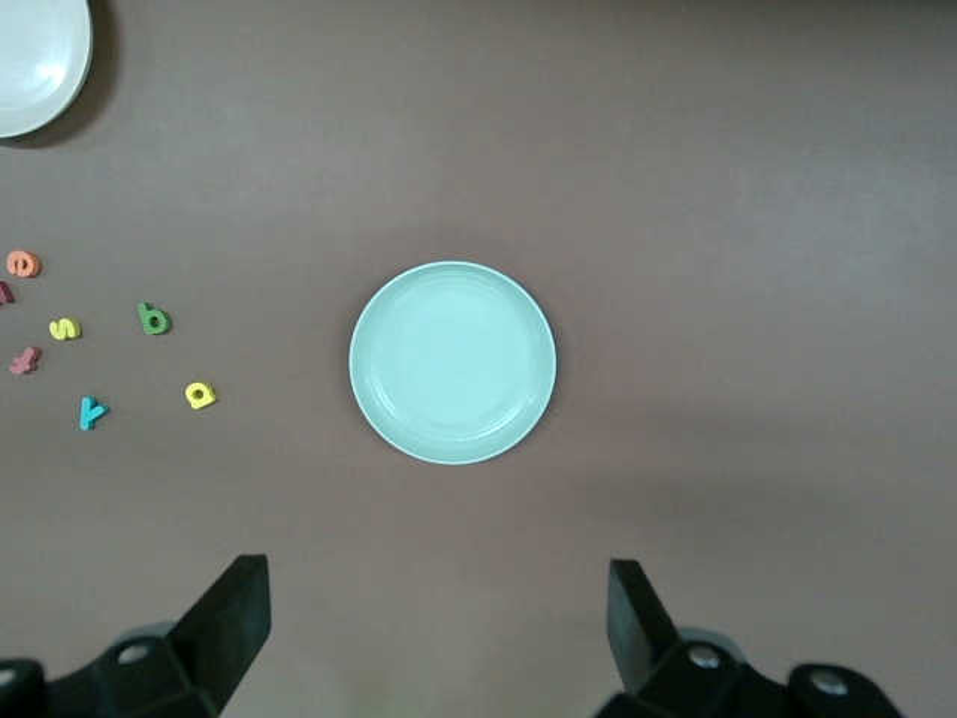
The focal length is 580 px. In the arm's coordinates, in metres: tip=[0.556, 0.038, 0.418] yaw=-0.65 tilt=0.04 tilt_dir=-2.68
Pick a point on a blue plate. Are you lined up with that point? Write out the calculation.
Blue plate: pixel (453, 344)
Where the gripper would land: (475, 357)
Gap right in the picture ≈ -0.021 m
Gap up in the picture ≈ 0.013 m
Picture right, in the arm's axes = (cos(yaw), sin(yaw)) = (cos(-0.65), sin(-0.65)) = (0.796, -0.605)
Picture up, in the arm's axes = (-sin(yaw), cos(yaw)) = (0.605, 0.796)
Move = gap right × picture right + gap up × picture up = -0.021 × (0.796, -0.605) + 0.013 × (0.605, 0.796) = (-0.009, 0.023) m
New position = tip + move = (0.556, 0.038) + (-0.009, 0.023) = (0.547, 0.061) m
Length of the move = √((-0.009)² + 0.023²) = 0.025 m
Lined up (within 0.02 m)? 0.025 ≥ 0.02, so no
